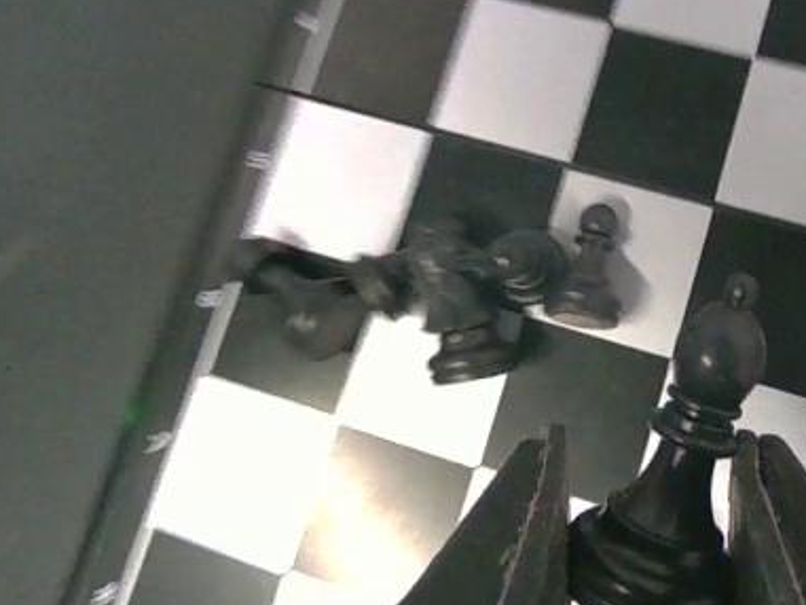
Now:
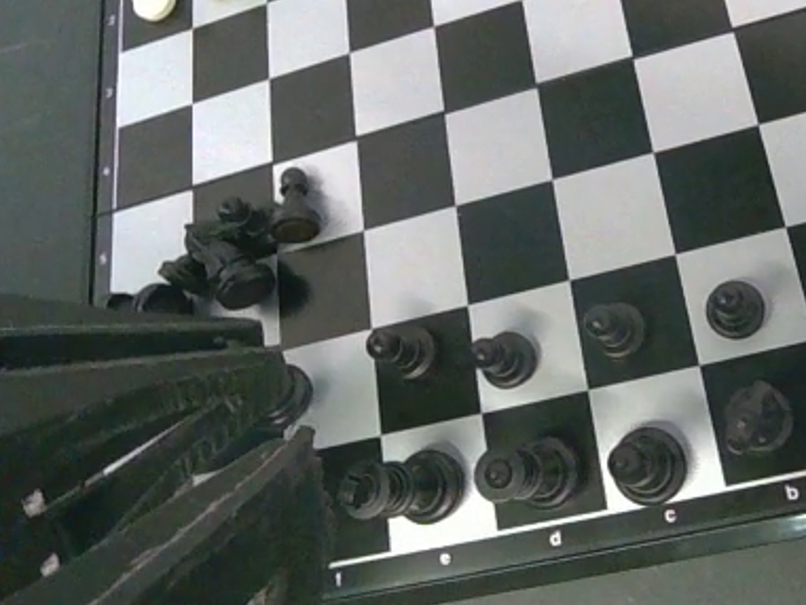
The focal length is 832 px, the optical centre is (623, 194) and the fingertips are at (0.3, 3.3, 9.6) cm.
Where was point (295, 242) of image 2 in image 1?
[566, 317]
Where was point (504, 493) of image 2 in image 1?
out of view
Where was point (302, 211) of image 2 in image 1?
[597, 279]
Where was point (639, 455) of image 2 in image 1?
out of view
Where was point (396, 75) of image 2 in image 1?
out of view
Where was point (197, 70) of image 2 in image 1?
out of view
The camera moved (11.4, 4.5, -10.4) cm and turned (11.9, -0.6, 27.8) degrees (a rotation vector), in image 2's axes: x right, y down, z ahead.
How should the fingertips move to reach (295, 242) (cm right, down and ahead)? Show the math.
Match in image 1: (566, 317)
Lens distortion: small
Without the rotation = (566, 317) rotated by (-11.9, 0.6, -27.8) degrees = (682, 506)
Parallax in x = 682 - 295 = 387 px
Pixels from centre = 682 - 623 = 59 px
Depth = (focal length × move right - pixels from centre × move ahead) / parallax = (832 × 11.4 - 59 × (-10.4)) / 387 = (9484.8 - (-613.6)) / 387 = 10098.4 / 387 = 26.1 cm
Right of the camera = (x - centre x) × depth / focal length = (295 - 623) × 26.1 / 832 = -10.3 cm
Down from the camera = (y - centre y) × depth / focal length = (242 - 194) × 26.1 / 832 = 1.5 cm
From the fingertips = (right, down, depth) - fingertips = (-10.3, 1.5, 26.1) - (0.3, 3.3, 9.6) = (-10.6, -1.8, 16.5) cm
If I closed now, would that point be between the fingertips? no
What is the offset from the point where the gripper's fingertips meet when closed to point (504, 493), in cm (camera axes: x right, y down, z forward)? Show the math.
Match in image 1: out of view, so can't triangulate
Depth by eye ≈ 19.7 cm
Right of the camera = (x - centre x) × depth / focal length = (504 - 623) × 19.7 / 832 = -2.8 cm
Down from the camera = (y - centre y) × depth / focal length = (493 - 194) × 19.7 / 832 = 7.1 cm
From the fingertips = (right, down, depth) - fingertips = (-2.8, 7.1, 19.7) - (0.3, 3.3, 9.6) = (-3.1, 3.8, 10.1) cm
If I closed now, would that point be between the fingertips? no
